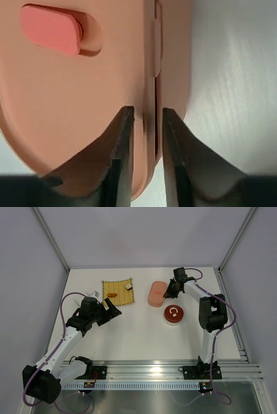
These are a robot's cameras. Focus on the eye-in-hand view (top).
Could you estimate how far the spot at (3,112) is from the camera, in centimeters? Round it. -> 21cm
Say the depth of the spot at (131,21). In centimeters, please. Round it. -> 13cm
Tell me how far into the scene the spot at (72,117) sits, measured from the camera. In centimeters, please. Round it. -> 18cm
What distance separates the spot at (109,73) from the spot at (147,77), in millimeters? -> 21mm
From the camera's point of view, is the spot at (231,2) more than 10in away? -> No
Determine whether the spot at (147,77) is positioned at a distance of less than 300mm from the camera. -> Yes
